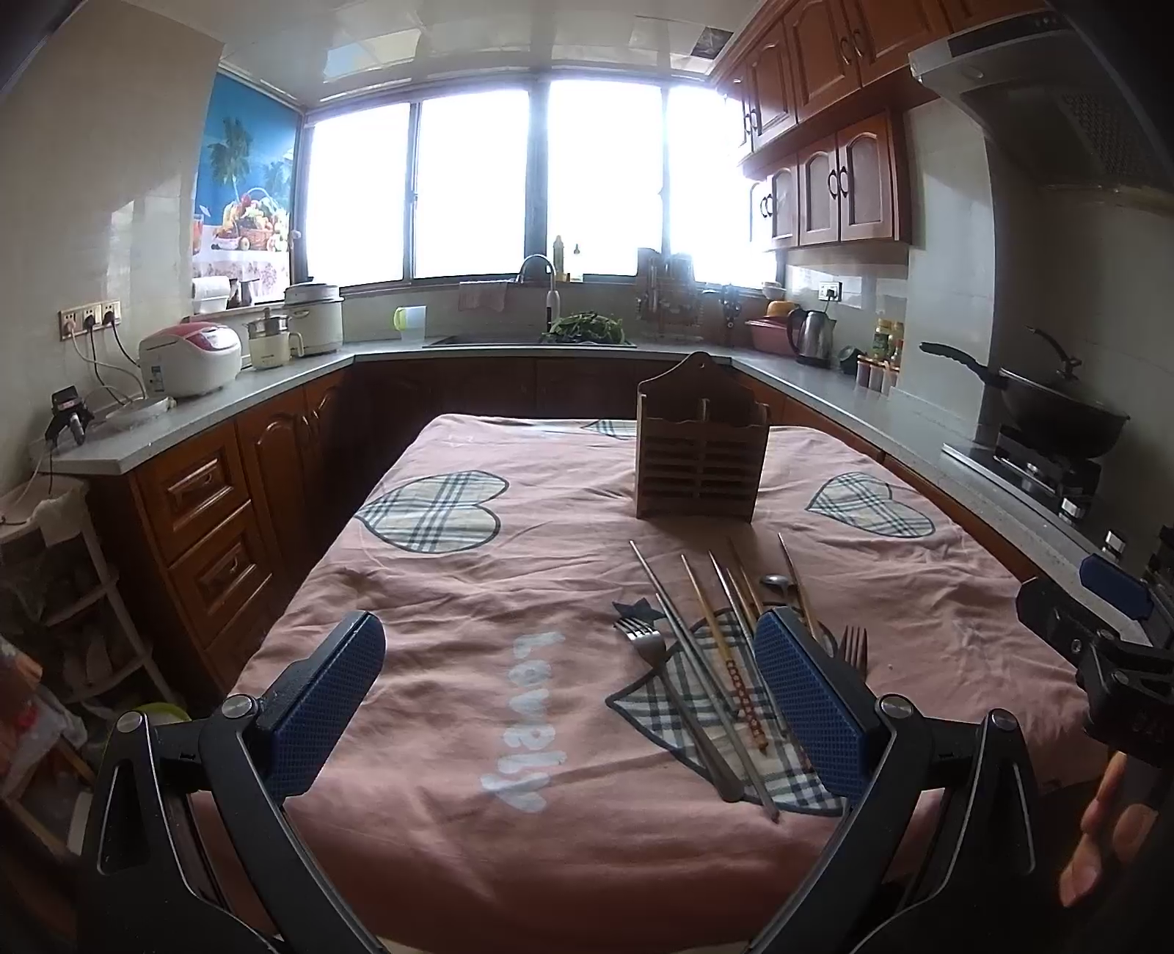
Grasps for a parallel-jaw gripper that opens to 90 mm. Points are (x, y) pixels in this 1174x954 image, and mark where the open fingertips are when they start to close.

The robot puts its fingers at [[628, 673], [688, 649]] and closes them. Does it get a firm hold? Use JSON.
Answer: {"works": false, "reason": "misses"}

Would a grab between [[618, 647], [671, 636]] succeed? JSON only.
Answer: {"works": true}

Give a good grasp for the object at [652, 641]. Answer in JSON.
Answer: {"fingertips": [[616, 649], [677, 641]]}

